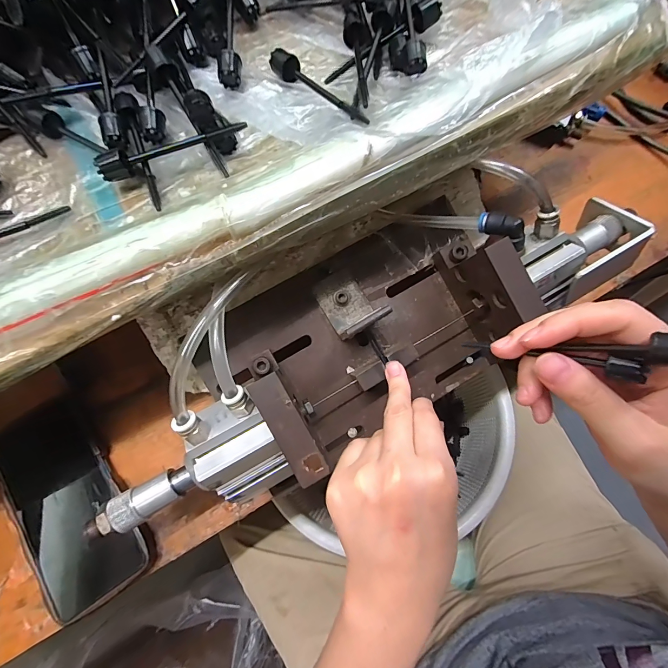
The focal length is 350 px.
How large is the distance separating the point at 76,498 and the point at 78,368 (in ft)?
0.365

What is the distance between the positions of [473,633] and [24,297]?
0.452 metres

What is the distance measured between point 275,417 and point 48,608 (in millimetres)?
247

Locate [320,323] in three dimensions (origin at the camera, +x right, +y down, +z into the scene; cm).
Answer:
(-1.0, -0.7, 28.1)

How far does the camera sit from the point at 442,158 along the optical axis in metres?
0.221

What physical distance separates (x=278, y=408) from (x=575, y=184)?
0.393 metres

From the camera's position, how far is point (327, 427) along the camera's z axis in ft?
0.912

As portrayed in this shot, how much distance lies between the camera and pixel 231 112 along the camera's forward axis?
237 mm

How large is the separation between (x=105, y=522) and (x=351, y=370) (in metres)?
0.192

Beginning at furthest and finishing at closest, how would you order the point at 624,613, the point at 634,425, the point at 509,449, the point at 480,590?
the point at 509,449, the point at 480,590, the point at 624,613, the point at 634,425

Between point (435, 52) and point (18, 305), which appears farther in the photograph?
point (435, 52)

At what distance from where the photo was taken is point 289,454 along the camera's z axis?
20.5 cm

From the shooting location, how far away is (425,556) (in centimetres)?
16.5

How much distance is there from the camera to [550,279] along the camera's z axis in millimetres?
240

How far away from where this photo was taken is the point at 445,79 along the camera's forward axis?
21.2cm

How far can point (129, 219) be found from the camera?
0.691ft

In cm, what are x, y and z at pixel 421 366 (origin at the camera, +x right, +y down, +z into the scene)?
(7.5, 2.9, 28.7)

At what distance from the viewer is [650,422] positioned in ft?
0.511

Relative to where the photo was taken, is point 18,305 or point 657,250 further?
point 657,250

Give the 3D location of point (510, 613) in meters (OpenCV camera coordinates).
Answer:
(0.175, 0.276, 0.320)

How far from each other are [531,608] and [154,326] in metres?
0.431

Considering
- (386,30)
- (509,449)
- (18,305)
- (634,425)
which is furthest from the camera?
(509,449)
